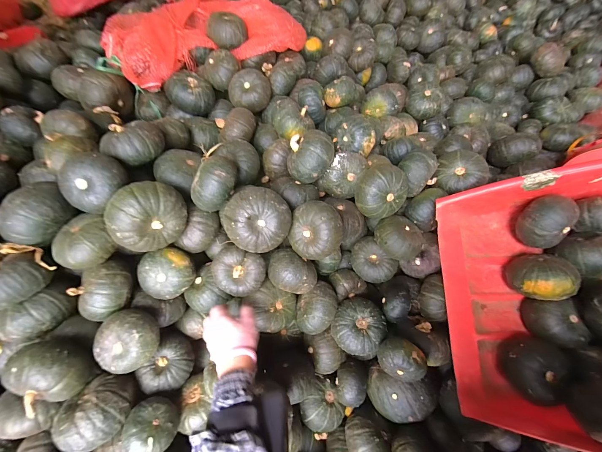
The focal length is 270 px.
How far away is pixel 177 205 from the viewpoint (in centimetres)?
48.0

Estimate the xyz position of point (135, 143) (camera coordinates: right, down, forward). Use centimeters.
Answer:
(-30.6, -15.2, 49.4)

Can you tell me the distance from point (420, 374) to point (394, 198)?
331 millimetres

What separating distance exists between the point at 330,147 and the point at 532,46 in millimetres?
1119

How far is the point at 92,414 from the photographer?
0.41 metres

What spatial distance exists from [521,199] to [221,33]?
0.85 m

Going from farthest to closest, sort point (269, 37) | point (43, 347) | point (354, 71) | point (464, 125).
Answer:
point (354, 71) → point (464, 125) → point (269, 37) → point (43, 347)

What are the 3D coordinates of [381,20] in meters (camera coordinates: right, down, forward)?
(0.357, -0.913, 1.184)

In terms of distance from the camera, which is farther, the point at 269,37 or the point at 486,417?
the point at 269,37

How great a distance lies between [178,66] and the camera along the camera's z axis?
28.31 inches

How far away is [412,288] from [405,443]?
289 millimetres

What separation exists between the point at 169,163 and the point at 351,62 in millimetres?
761

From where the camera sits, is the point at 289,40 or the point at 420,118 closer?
the point at 289,40

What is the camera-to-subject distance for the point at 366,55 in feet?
3.08

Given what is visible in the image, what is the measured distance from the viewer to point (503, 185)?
51.4 centimetres

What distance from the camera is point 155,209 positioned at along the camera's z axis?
45.3 cm

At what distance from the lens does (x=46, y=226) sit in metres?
0.44

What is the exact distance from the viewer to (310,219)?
502 mm

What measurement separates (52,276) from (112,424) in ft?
0.87

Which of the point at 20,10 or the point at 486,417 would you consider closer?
the point at 486,417

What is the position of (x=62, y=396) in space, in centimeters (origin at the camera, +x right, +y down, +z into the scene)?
(-37.8, 27.0, 42.3)

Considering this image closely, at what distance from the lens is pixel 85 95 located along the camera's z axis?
651 millimetres

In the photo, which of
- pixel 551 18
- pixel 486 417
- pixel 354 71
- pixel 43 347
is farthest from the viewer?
pixel 551 18
